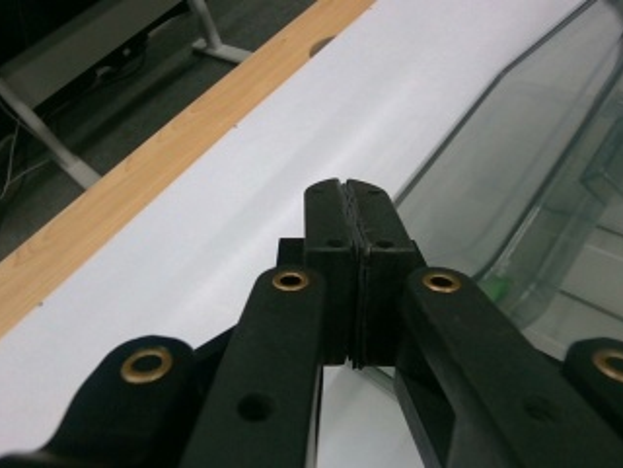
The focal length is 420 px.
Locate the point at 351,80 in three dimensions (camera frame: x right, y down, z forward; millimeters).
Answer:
(35, -133, 368)

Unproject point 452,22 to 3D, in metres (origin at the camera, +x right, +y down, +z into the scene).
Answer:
(0.131, -0.196, 0.388)

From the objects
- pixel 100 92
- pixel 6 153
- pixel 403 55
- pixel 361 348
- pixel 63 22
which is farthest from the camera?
pixel 100 92

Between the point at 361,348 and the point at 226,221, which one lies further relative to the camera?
the point at 226,221

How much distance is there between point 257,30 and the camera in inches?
74.96

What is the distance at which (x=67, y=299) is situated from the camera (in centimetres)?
29.2

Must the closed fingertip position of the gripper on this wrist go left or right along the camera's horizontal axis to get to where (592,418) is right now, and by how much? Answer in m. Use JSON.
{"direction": "right", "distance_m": 0.023}

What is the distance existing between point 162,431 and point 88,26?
5.775 ft

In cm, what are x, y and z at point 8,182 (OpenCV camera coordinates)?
(-114.0, -19.4, 158.3)

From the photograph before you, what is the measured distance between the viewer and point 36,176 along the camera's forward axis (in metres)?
1.612

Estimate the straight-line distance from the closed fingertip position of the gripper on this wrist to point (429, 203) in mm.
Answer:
167

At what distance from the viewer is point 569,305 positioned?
0.211 m

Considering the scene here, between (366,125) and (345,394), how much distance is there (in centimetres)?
20.3

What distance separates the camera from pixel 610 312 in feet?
0.664

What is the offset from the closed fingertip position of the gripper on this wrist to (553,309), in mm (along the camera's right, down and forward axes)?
(112, 36, 100)

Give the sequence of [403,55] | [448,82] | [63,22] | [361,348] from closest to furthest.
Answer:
1. [361,348]
2. [448,82]
3. [403,55]
4. [63,22]

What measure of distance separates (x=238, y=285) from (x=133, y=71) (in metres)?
2.025

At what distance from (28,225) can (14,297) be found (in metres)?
1.344

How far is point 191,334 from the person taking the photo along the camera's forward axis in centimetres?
25.3

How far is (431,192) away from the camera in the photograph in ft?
0.885

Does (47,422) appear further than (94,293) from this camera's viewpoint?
No

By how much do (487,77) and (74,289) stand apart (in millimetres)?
348

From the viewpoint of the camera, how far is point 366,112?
339 mm

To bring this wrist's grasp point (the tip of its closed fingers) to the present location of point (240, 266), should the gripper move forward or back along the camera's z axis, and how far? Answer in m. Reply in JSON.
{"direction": "forward", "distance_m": 0.164}

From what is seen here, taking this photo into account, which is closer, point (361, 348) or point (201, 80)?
point (361, 348)

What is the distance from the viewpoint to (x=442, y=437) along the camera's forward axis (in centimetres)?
7.0

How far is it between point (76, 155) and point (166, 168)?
1.495m
